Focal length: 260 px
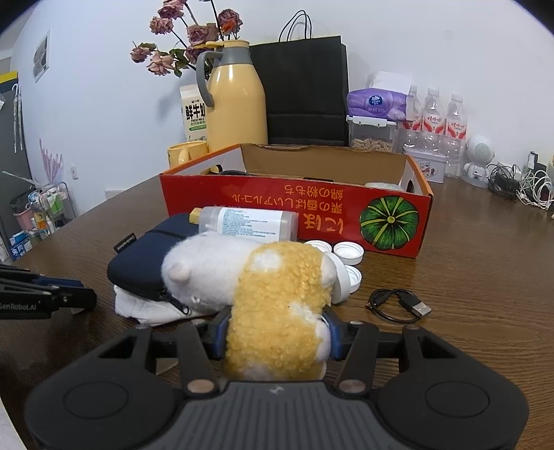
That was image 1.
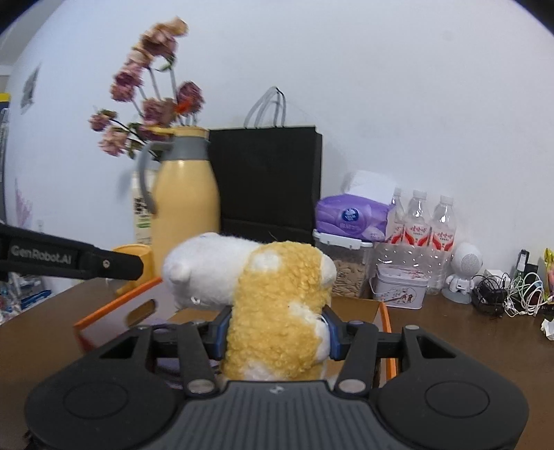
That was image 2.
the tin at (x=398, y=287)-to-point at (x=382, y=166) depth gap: 7.6 cm
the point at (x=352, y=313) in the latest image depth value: 34.9 cm
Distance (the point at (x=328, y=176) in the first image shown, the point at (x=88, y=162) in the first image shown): 138.8 cm
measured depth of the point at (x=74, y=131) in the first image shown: 104.0 cm
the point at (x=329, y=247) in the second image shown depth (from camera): 48.0 cm
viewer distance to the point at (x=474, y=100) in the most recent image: 40.4 cm
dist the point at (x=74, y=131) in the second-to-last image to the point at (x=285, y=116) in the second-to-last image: 135.3 cm
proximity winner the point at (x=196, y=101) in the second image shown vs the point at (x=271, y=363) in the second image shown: The point at (x=271, y=363) in the second image shown
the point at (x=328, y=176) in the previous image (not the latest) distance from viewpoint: 45.9 cm
